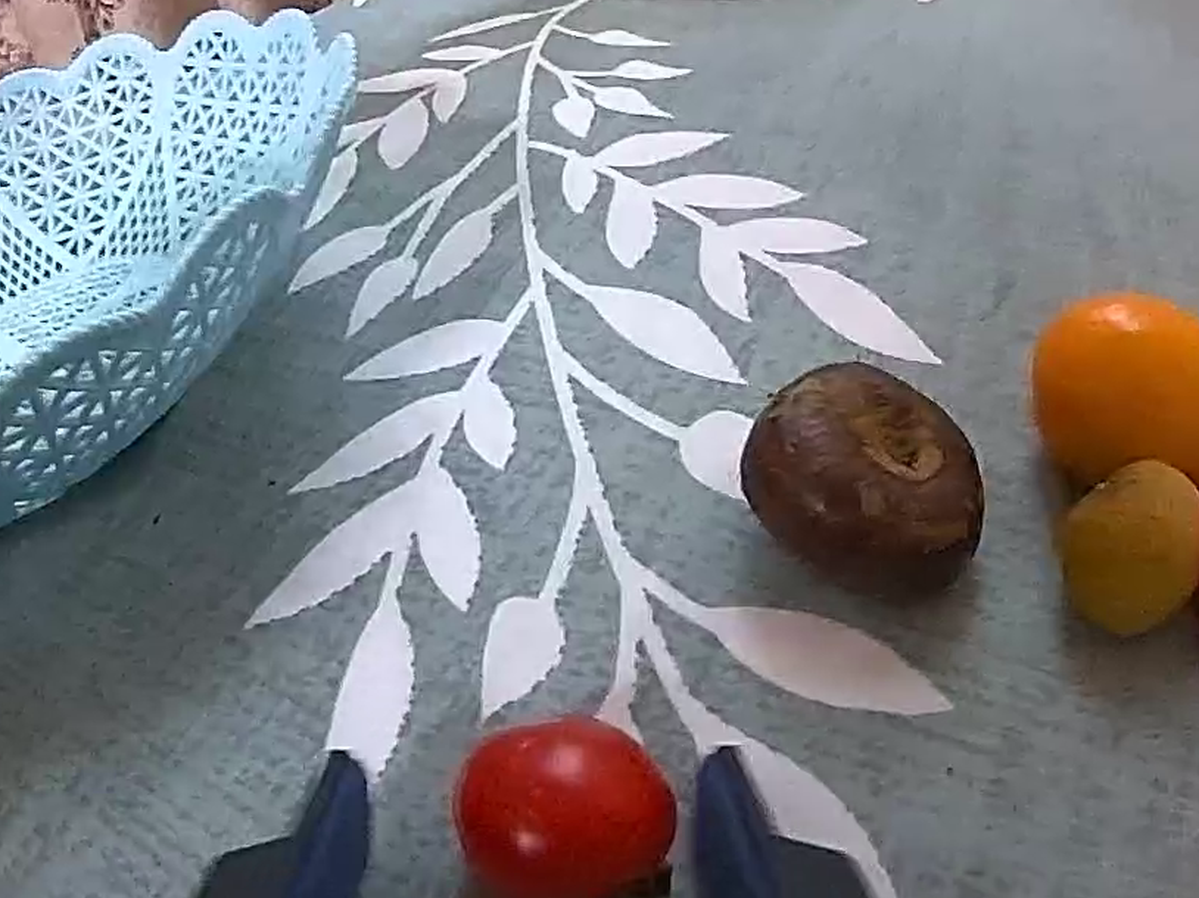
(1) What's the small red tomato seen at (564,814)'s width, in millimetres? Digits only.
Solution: 27
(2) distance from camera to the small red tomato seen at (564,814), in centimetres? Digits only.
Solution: 10.8
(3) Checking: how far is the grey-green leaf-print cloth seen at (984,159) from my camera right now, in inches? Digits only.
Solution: 8.3
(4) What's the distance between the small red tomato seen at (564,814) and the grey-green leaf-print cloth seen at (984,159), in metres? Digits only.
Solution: 0.210
